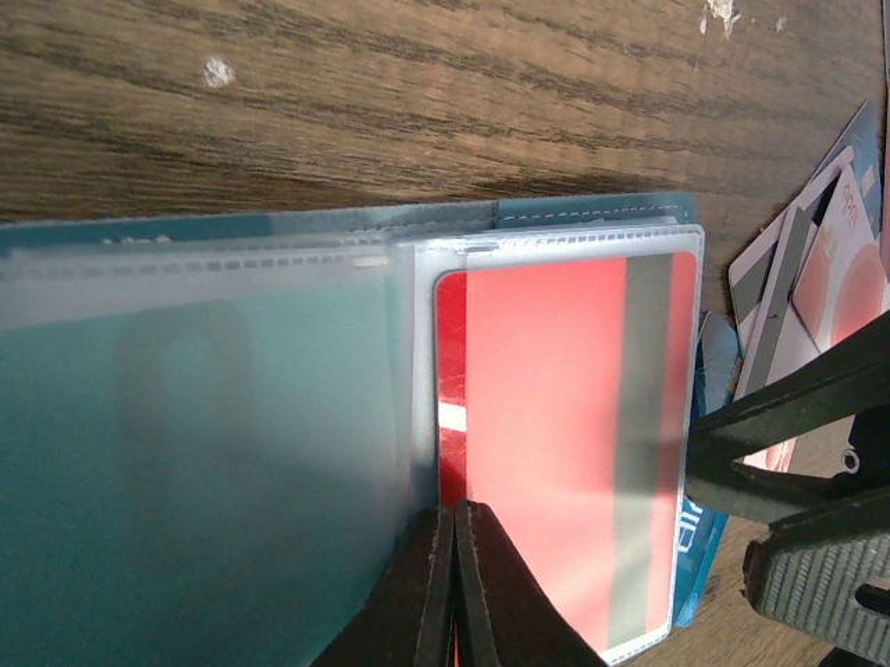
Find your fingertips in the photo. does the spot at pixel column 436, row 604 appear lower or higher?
lower
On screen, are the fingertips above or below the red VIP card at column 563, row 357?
below
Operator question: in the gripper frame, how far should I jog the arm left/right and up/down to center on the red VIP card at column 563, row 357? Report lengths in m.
right 0.019 m, then up 0.029 m
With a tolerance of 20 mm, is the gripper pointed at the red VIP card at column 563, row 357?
no
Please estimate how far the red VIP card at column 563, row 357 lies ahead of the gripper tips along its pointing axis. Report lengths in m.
approximately 0.011 m
